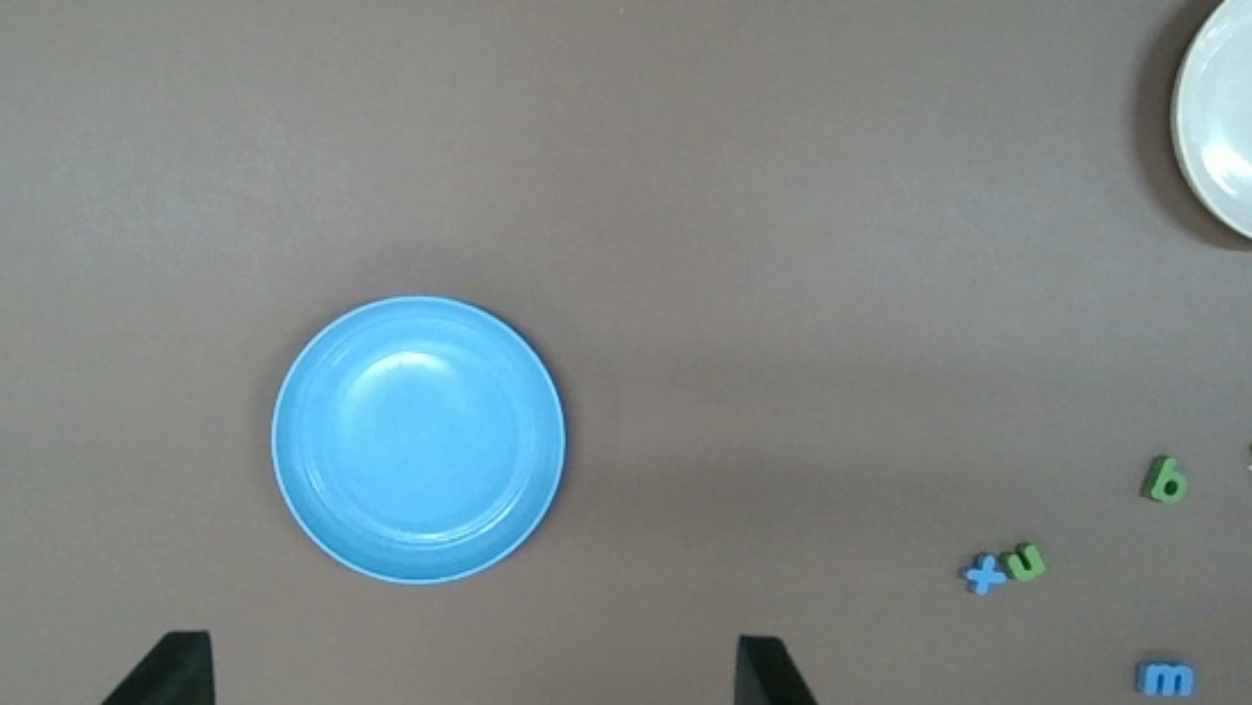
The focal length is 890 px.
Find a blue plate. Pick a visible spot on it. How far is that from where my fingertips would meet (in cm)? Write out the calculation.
Where the fingertips would meet: pixel (474, 686), depth ≈ 16.4 cm
Blue plate: pixel (418, 411), depth ≈ 62.3 cm
Ahead = object depth - fingertip depth = 62.3 - 16.4 = 45.9 cm
Right of the fingertips ≈ -6.8 cm
Down from the fingertips ≈ -2.0 cm
Total distance = √(ahead² + right² + down²) = √(45.9² + (-6.8)² + (-2.0)²) = 46.4 cm
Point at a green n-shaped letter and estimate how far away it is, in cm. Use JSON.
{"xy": [1164, 480], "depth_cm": 65.1}
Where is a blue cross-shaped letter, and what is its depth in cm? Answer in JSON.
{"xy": [986, 576], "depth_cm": 65.1}
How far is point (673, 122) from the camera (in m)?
0.62
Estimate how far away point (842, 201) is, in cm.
62.7
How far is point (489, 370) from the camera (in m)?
0.62
